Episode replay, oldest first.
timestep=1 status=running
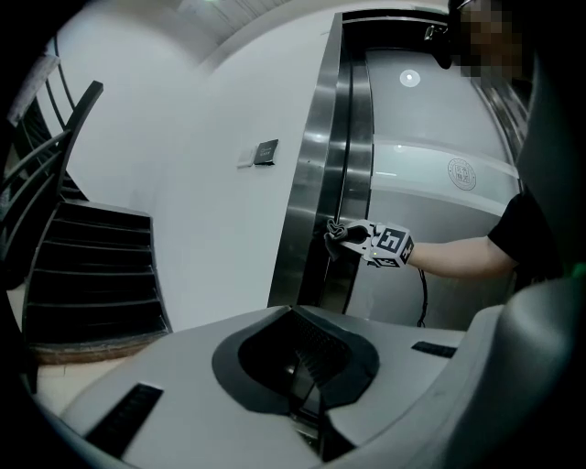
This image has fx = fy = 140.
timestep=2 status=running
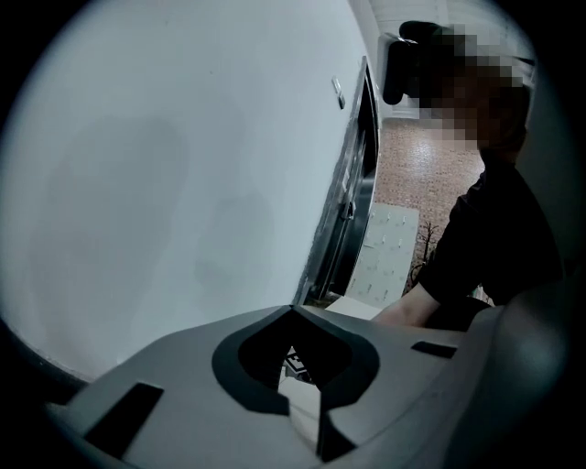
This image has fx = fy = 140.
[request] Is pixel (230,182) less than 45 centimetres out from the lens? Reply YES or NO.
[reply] YES
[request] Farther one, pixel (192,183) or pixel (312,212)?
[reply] pixel (312,212)
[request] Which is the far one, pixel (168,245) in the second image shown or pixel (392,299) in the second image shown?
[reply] pixel (392,299) in the second image shown
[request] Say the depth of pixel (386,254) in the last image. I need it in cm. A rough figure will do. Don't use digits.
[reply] one hundred ninety-three centimetres
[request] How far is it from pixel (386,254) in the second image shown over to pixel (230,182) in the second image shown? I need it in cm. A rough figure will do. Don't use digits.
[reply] two hundred thirty-nine centimetres
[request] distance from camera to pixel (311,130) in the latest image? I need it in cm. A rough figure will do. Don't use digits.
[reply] forty-three centimetres
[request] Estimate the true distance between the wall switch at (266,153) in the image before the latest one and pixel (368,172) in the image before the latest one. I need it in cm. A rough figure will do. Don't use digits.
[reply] thirty-six centimetres
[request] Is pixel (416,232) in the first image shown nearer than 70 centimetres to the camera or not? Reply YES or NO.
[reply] YES
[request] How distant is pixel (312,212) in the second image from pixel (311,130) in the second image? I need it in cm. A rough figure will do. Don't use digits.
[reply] thirty-one centimetres
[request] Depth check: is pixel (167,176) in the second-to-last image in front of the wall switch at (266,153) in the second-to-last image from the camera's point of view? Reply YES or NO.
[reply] NO
